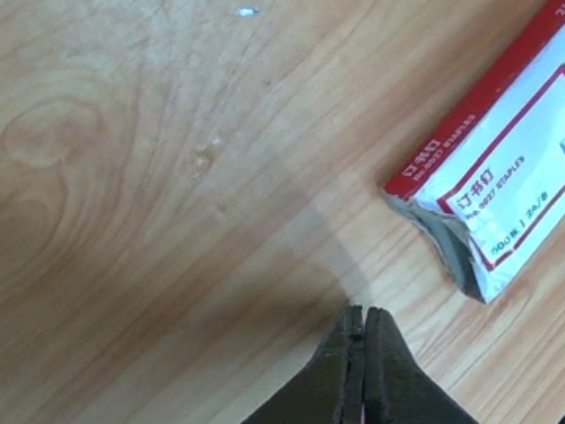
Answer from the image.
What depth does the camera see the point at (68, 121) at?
About 11.3 cm

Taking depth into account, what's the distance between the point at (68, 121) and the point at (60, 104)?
About 0.3 cm

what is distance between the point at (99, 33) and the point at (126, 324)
About 5.1 cm

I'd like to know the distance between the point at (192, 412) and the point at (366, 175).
About 6.0 cm

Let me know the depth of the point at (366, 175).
About 14.2 cm

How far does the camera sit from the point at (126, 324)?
About 12.8 cm

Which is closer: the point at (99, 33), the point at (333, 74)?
The point at (99, 33)

